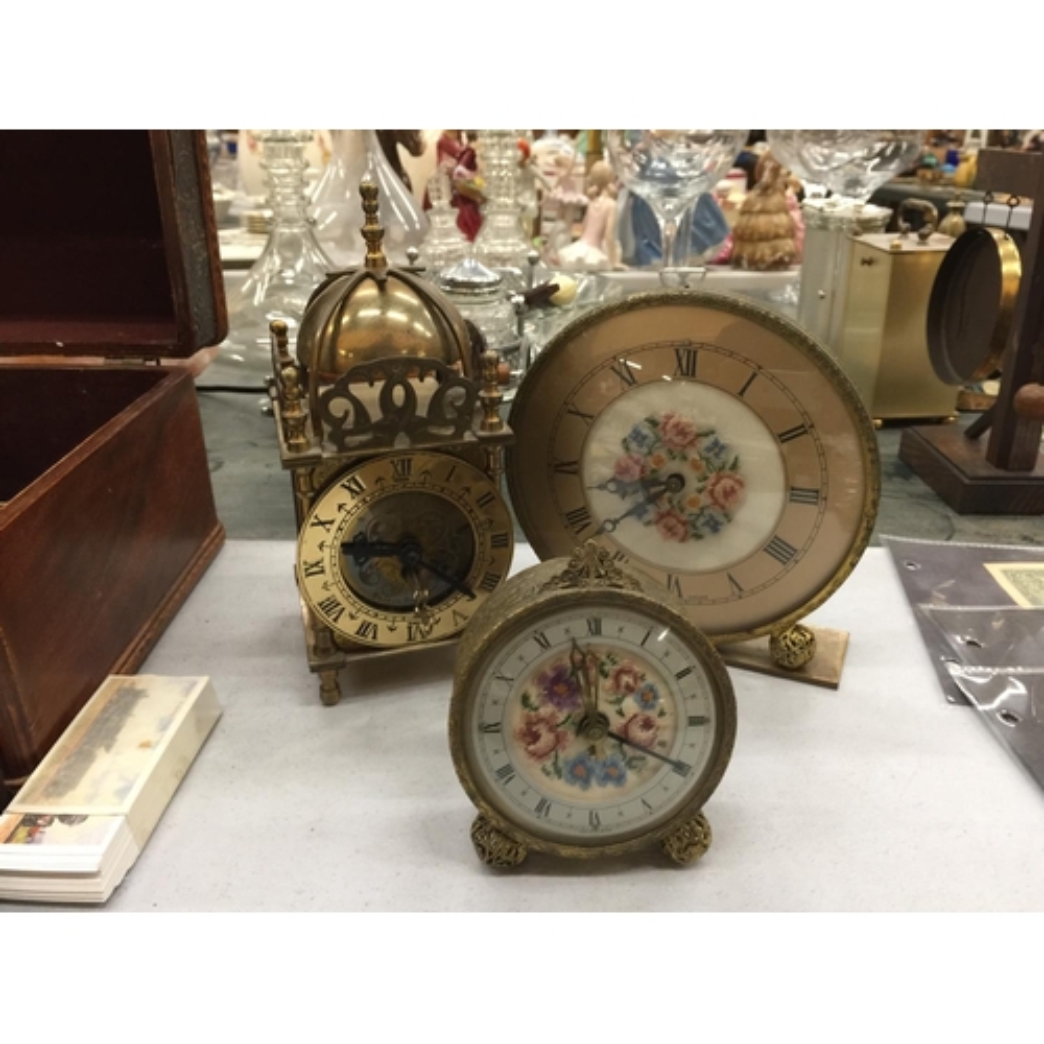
How far away does the lantern clock brass bell dome at (378, 314) sit from the point where this was shot? Tell me briefly. Answer: 53 centimeters from the camera.
Point (608, 715) and the lantern clock dial at (404, 550): which one is nearer to the camera? Tell me briefly. Answer: point (608, 715)
What's the depth to the mantle clock floral needlepoint dial at (704, 464)? Tell me briefly. Answer: Depth: 54 centimeters.
